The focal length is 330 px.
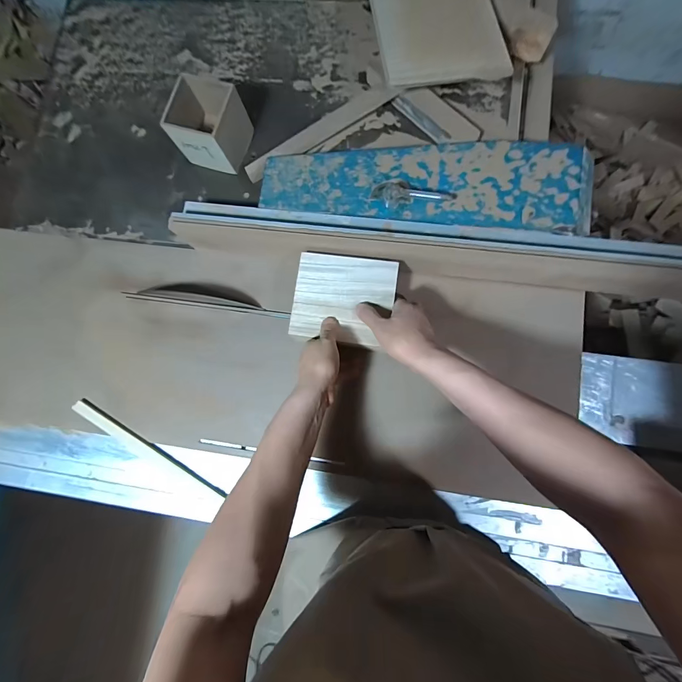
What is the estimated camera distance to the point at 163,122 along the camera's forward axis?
55.2 centimetres

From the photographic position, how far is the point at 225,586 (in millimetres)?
298

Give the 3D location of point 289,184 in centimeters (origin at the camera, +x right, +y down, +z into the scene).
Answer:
(-9.2, -27.7, 57.6)

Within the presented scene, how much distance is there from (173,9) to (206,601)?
3.418ft

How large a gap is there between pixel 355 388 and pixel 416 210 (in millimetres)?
317

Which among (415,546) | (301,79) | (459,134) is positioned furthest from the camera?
(301,79)

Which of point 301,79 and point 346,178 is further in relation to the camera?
point 301,79

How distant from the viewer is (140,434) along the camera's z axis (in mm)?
591

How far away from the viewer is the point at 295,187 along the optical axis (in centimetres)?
57.3

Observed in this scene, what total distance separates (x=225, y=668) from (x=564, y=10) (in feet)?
6.750

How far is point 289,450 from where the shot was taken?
38.0 centimetres

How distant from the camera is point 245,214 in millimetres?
567

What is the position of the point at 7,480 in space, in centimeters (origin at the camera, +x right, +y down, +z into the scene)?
(-61.4, 25.8, 60.0)

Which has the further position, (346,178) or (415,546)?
(346,178)

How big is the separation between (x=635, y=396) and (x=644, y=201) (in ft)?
3.928

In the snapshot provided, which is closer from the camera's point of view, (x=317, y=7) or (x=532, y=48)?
(x=532, y=48)

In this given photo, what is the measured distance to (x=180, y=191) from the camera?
63.8 centimetres

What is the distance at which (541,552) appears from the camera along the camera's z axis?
516 mm

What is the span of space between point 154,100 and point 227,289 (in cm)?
45.1

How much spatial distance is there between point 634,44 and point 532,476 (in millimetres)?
1931

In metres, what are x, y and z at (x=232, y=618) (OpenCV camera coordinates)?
(-0.095, 0.242, 0.285)

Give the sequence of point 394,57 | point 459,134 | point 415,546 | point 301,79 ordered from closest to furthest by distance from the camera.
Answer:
1. point 415,546
2. point 394,57
3. point 459,134
4. point 301,79

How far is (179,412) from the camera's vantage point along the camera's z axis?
604mm
